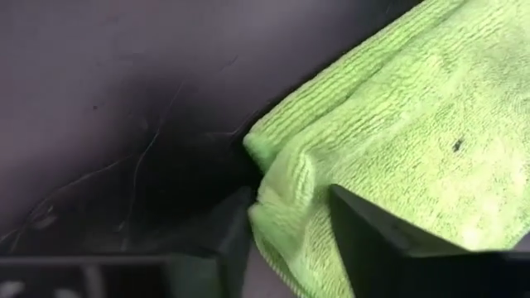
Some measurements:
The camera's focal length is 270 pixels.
### Is the green towel at (403, 127) located at the right of the gripper, in this picture?
(A) Yes (B) No
(A)

### What is the projected distance from the fingertips to the green towel at (403, 127) along the approach direction? (Unit: centimeters)
2.9 cm

